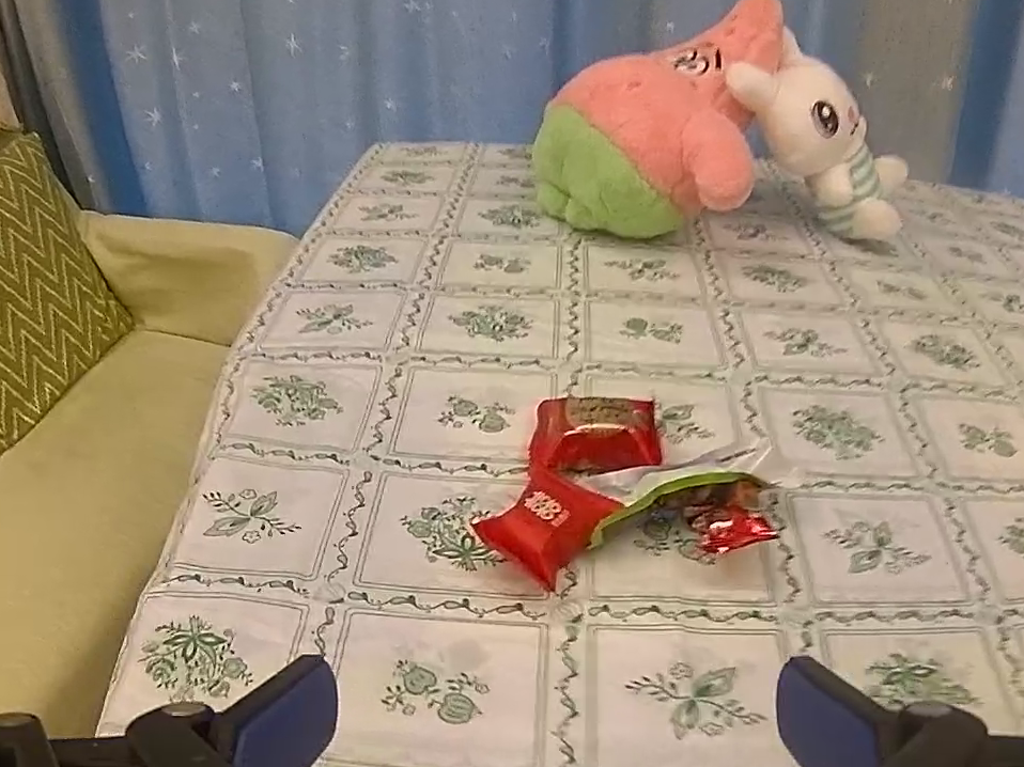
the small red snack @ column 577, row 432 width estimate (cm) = 4
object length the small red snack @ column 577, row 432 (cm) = 6
